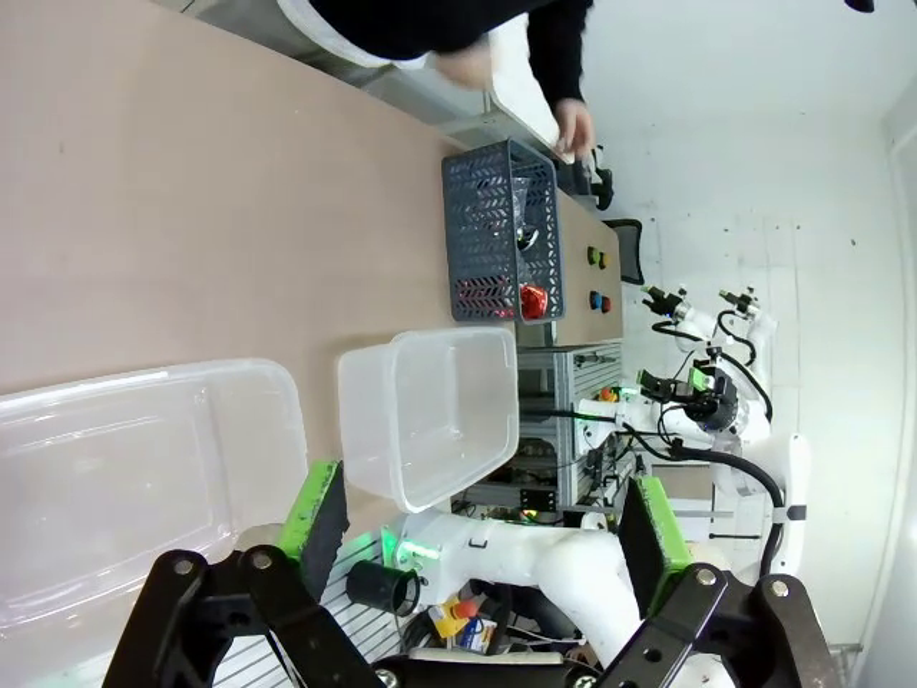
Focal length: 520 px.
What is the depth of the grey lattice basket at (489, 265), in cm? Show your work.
True span ~ 27.5 cm
Edge pixels: (497, 143), (508, 320)
Span in pixels = sqrt((508 - 497)**2 + (320 - 143)**2) = 177 px
Distance from the camera = focal length * true span / span in pixels = 520 * 27.5 / 177 = 80.8 cm
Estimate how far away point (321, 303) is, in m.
0.597
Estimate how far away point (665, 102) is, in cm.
267.0
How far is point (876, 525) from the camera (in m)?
2.315
